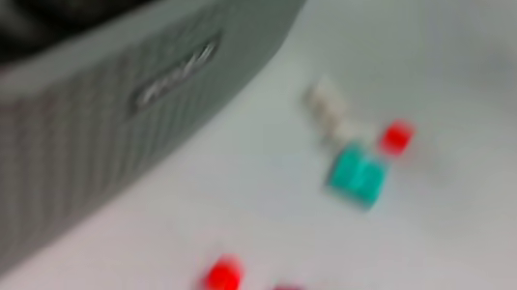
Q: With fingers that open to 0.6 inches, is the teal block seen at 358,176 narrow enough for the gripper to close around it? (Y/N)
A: N.
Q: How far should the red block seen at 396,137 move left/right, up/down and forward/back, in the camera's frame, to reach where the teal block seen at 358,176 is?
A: 1.2 inches left, then 0.8 inches down, then 1.6 inches back.
